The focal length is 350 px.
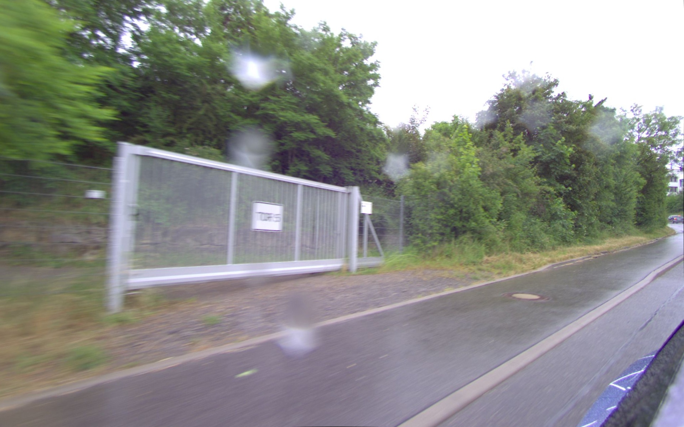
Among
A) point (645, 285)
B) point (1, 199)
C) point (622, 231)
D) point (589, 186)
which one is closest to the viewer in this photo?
point (645, 285)

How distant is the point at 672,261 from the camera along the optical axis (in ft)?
34.7

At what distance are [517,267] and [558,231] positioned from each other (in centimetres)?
571

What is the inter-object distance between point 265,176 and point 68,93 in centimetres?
1045

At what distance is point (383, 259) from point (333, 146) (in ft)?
30.5

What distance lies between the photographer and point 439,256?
10.2 meters

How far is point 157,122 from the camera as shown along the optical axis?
11434 millimetres

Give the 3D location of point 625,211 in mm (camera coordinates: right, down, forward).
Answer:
(17042, 106, 20921)

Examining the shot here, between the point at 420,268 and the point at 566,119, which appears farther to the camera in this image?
the point at 566,119

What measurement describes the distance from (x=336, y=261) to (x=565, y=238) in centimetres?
1120

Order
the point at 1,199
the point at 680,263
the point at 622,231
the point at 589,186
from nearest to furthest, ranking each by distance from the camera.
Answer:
1. the point at 1,199
2. the point at 680,263
3. the point at 589,186
4. the point at 622,231

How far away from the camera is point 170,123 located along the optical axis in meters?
12.8

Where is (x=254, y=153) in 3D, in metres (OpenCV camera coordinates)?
(-3.44, -2.24, 14.64)

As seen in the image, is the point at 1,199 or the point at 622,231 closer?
the point at 1,199

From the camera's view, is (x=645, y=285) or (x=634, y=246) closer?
(x=645, y=285)

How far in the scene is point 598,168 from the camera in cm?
1660

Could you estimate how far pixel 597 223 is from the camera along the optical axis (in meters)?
19.3

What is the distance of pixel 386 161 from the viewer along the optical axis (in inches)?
768

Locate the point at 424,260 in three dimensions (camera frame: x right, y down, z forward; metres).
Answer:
(2.51, 1.42, 10.27)

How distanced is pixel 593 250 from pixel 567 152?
13.0 ft

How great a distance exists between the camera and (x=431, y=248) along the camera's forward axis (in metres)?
10.6

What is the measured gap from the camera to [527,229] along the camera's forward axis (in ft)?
41.5

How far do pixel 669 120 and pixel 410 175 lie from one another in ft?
103
